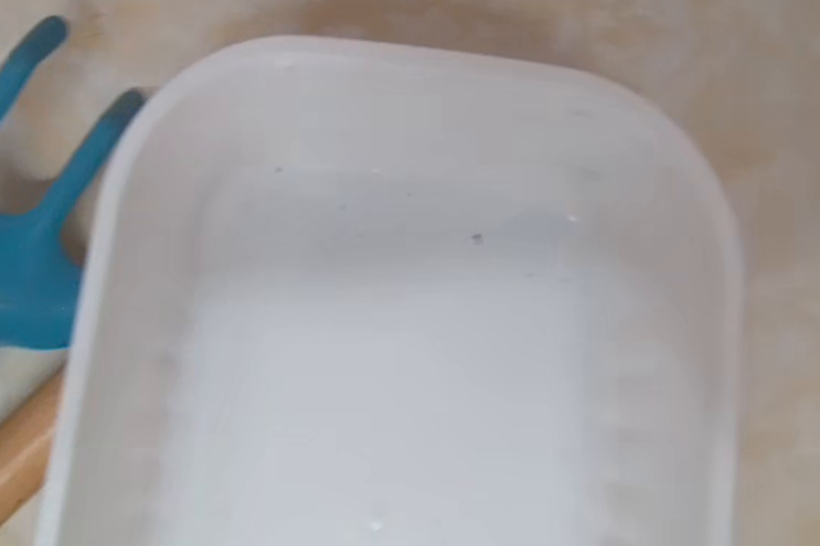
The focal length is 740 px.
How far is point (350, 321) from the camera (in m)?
0.248
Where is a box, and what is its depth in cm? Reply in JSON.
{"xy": [398, 403], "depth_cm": 24.3}
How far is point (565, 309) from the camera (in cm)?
24.5
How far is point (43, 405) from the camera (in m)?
0.233
